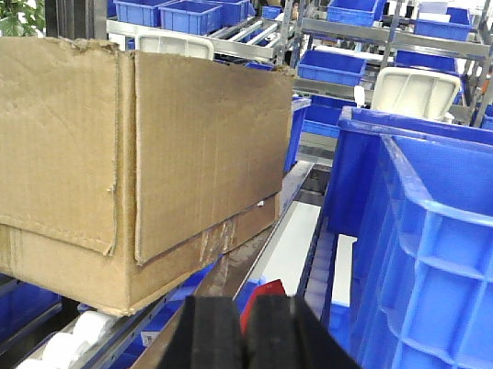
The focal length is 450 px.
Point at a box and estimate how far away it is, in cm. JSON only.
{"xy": [86, 156], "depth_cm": 32.6}
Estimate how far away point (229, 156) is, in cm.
45.3
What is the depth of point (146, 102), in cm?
31.5
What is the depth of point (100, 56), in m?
0.299
